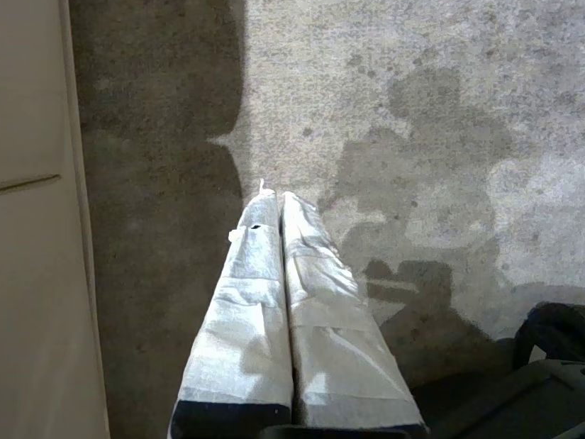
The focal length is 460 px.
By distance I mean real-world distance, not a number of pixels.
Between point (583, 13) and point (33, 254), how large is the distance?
0.54 meters

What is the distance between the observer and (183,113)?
0.48 meters

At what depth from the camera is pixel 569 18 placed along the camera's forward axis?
0.49 m

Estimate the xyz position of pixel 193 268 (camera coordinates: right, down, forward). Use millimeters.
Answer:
(-114, 56, 507)

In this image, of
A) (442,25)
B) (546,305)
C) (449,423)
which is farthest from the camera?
(546,305)

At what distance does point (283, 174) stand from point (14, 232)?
0.31m

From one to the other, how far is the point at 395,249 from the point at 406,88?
0.562ft

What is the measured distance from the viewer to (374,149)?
0.50m

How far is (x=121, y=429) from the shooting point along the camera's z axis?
1.767 ft

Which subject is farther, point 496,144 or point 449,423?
point 496,144

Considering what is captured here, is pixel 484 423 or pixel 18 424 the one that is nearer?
pixel 18 424

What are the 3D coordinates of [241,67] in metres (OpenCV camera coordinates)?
(-0.055, -0.157, 0.477)

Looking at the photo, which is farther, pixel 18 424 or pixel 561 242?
pixel 561 242

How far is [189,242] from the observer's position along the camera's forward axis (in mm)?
502

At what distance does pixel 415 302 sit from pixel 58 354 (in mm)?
390

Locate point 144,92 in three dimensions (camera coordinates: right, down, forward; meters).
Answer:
(-0.157, -0.134, 0.471)

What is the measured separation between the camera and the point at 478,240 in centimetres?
52.9

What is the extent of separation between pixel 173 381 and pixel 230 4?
16.69 inches

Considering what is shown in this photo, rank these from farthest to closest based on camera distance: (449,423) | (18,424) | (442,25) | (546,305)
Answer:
(546,305) > (442,25) > (449,423) > (18,424)

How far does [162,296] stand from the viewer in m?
0.51

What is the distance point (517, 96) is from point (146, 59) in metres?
0.38

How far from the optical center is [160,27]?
0.46 metres

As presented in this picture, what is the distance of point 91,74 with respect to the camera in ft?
1.52
